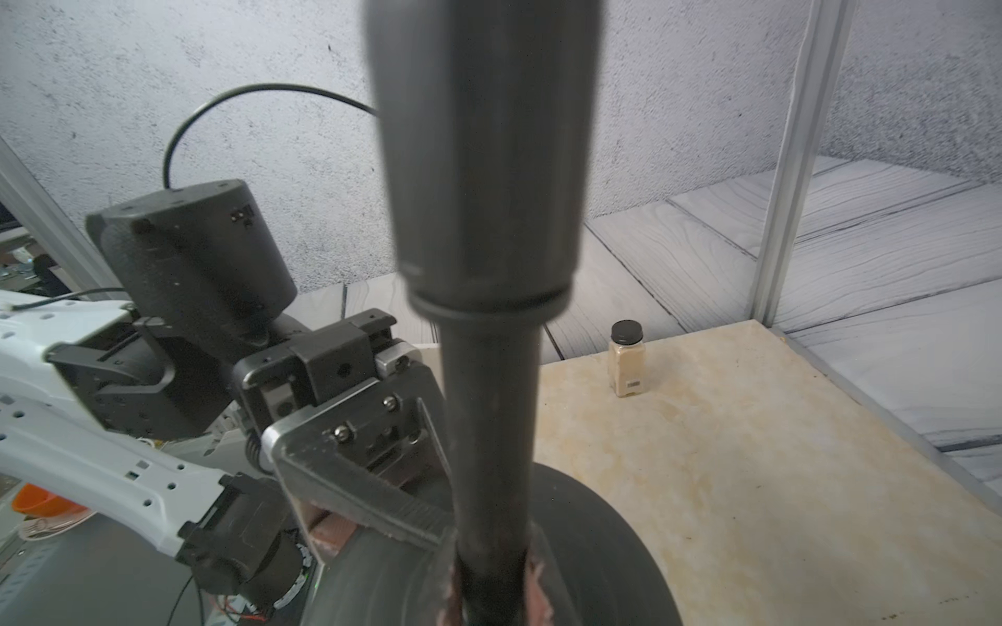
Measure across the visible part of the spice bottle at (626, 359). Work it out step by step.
True size ≈ 11.2 cm
Edges: (626, 320), (627, 395)
Size in pixels = √((627 - 626)² + (395 - 320)²) = 75 px
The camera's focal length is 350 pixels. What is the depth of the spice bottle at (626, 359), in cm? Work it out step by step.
Depth = focal length · true size / size in pixels = 350 · 11.2 / 75 = 52.3 cm
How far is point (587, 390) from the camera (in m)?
0.567
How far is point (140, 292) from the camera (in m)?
0.150
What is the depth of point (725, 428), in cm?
46.6
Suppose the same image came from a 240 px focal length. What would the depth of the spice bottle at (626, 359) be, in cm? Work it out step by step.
Depth = focal length · true size / size in pixels = 240 · 11.2 / 75 = 35.8 cm
